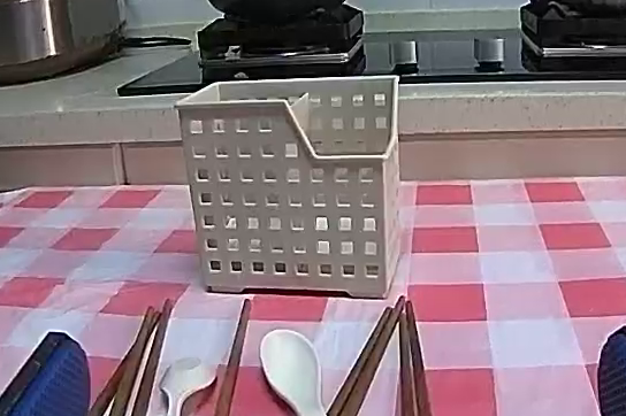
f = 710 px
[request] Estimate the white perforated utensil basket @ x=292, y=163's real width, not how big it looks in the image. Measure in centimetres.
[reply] about 14.8 centimetres
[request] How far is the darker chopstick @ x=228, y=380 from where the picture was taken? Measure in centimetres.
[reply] about 40.5 centimetres
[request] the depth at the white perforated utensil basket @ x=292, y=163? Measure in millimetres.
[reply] about 484 millimetres
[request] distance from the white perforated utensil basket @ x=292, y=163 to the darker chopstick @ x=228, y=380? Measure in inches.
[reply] about 6.1 inches
